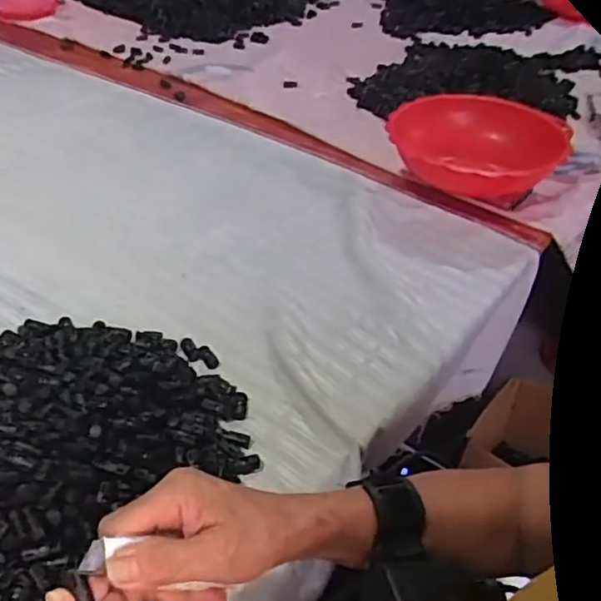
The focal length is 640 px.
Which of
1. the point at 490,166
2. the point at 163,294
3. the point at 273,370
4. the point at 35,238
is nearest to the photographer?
the point at 273,370

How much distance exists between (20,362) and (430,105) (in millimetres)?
675

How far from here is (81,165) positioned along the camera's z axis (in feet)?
3.14

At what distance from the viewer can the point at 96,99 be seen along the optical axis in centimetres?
114.6

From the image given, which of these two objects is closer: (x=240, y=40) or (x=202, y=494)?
(x=202, y=494)

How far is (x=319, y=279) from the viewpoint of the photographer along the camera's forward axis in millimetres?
735

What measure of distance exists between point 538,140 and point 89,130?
72.1cm

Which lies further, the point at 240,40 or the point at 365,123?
the point at 240,40

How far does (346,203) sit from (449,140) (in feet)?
0.66

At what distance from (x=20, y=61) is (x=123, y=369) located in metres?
0.95

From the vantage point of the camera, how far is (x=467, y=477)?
1.507 feet

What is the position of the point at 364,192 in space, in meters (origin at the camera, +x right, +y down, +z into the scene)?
(0.087, -0.148, 0.879)

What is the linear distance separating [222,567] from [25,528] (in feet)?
0.68

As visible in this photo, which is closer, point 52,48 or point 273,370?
point 273,370

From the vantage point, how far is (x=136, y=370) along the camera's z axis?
22.75 inches

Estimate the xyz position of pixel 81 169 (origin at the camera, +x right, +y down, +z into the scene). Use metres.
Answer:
(-0.320, -0.192, 0.939)

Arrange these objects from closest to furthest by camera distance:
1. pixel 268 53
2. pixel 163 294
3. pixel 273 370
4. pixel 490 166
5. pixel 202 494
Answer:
pixel 202 494 → pixel 273 370 → pixel 163 294 → pixel 490 166 → pixel 268 53

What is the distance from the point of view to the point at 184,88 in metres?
1.20

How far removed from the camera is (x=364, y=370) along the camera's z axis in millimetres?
642

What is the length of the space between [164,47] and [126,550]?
129.0 cm

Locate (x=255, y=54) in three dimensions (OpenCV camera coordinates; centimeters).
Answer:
(-9.8, -53.1, 138.3)

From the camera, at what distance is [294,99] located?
117.5 centimetres

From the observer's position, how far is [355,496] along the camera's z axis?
0.41 meters
